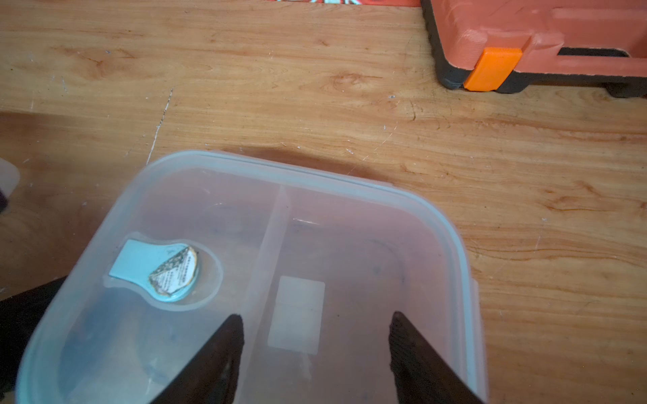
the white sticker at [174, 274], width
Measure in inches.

That'd be about 0.9 in.

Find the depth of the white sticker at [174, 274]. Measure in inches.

It's 6.6 in away.

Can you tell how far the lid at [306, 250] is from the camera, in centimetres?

Somewhere near 18.5 cm.

